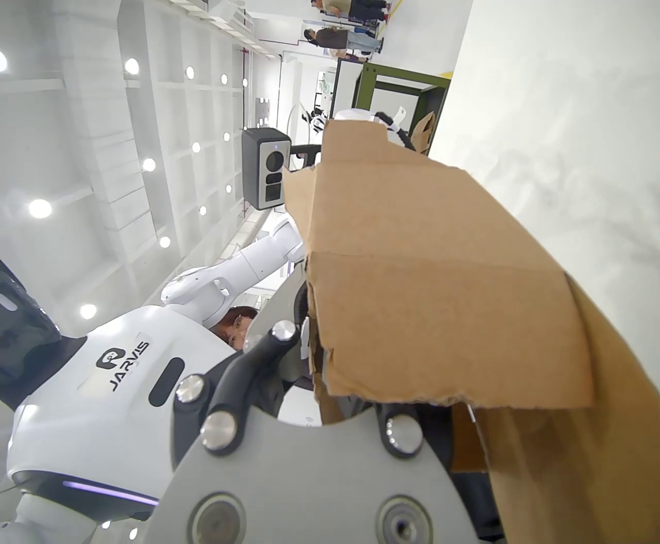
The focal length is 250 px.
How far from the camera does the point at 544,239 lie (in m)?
0.268

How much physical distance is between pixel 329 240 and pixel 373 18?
530.9 centimetres

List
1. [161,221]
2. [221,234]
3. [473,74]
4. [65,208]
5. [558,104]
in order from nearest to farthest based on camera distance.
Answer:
1. [558,104]
2. [473,74]
3. [65,208]
4. [161,221]
5. [221,234]

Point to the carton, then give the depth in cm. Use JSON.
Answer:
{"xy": [437, 289], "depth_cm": 7.3}

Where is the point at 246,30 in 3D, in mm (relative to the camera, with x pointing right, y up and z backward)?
(-1650, 5024, -5054)

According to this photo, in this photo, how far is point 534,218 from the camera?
28.5 centimetres

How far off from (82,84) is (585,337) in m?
4.931

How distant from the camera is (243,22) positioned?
5.068m

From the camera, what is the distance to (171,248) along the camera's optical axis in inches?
194.14

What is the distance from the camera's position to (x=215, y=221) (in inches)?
243.16

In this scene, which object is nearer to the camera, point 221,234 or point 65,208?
point 65,208

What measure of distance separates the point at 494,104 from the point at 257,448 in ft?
1.703

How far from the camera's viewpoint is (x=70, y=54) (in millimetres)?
2683

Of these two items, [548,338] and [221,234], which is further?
[221,234]

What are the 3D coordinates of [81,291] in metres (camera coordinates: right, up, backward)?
(-3.581, -0.461, -3.465)

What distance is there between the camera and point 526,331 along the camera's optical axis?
0.067m

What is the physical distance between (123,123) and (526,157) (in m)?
5.136

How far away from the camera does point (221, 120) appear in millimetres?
5837
